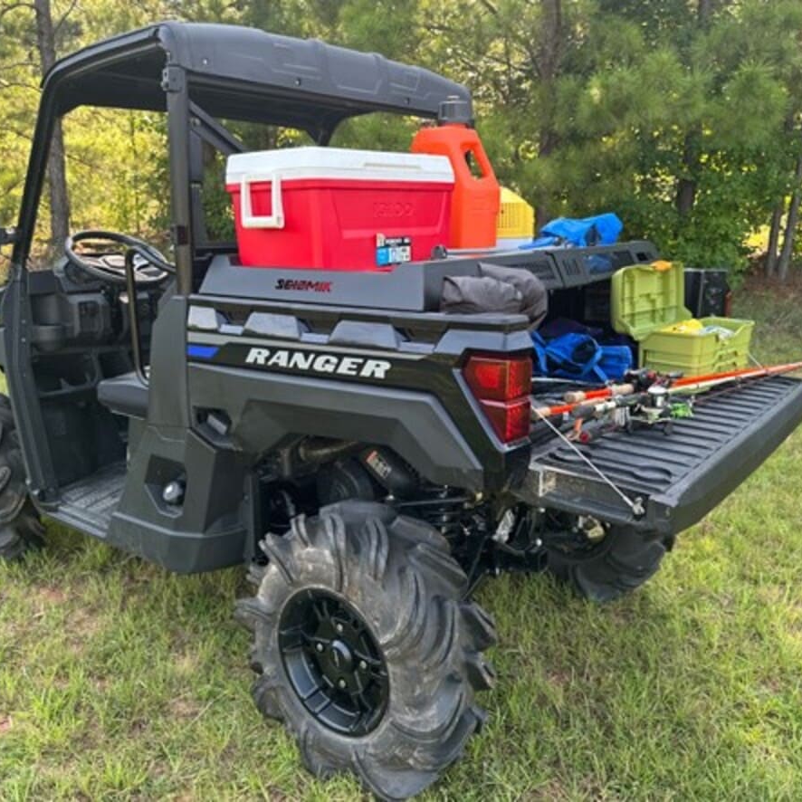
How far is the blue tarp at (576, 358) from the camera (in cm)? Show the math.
Opposite edges: (533, 349), (633, 362)
Physical span ≈ 38.3 cm
Span in the image = √((633 − 533)² + (362 − 349)²) = 101 px
Focal length ≈ 810 px
Depth = focal length × physical span / span in the image = 810 × 38.3 / 101 = 307.2 cm
